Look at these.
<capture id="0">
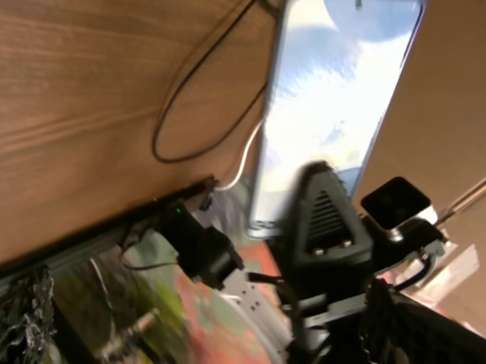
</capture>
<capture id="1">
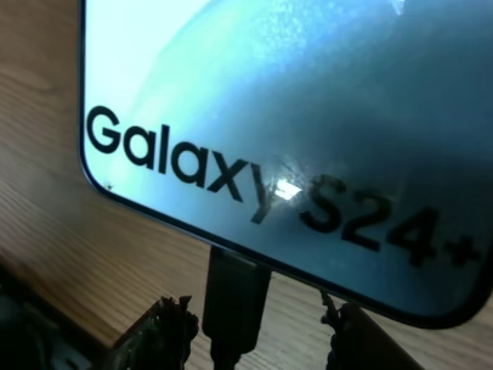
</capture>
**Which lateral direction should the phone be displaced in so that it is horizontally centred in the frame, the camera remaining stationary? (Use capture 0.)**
left

